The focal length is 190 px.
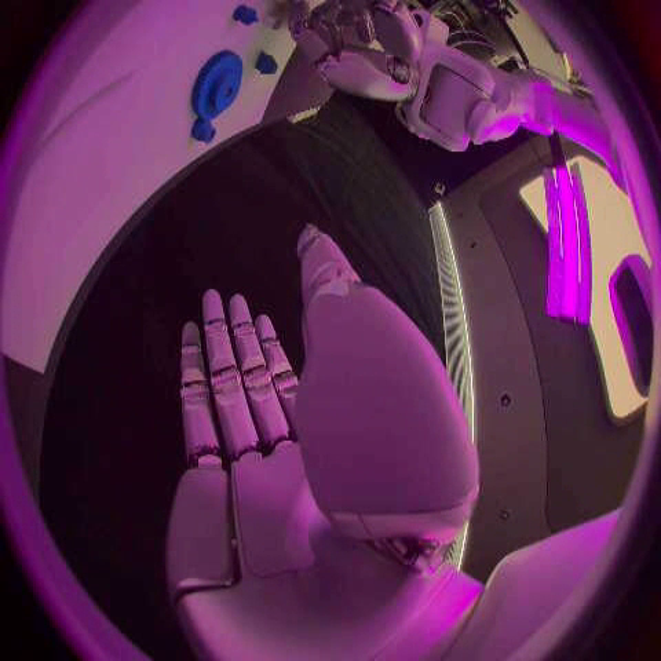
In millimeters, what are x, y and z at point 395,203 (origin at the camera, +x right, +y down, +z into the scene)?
(637, -922, 1471)

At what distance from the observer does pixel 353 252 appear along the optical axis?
2.928 ft

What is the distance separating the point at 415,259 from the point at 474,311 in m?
0.693

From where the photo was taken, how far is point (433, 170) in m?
2.007

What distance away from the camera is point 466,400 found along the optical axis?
112.1 centimetres

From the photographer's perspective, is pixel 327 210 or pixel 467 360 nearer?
pixel 327 210

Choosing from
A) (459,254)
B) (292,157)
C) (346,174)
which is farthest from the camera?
(459,254)

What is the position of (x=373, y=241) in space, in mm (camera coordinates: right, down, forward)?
(289, -424, 1048)

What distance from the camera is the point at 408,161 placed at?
2020 millimetres

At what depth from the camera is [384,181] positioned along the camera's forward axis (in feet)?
4.760

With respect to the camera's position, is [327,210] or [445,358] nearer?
[327,210]

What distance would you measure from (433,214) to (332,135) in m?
1.888

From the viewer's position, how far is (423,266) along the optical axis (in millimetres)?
1518

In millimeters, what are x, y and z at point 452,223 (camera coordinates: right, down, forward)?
(1631, -1097, 1926)

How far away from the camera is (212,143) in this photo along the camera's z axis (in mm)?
169

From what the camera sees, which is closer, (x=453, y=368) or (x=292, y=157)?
(x=292, y=157)

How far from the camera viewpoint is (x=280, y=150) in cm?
72.6

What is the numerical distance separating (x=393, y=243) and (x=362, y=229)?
341 mm

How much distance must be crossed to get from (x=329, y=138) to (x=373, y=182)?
447mm

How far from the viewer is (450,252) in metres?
1.796

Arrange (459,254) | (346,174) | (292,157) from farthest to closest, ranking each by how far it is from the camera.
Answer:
(459,254)
(346,174)
(292,157)

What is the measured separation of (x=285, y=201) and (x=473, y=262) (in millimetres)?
1917

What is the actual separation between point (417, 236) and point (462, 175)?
153.0 centimetres
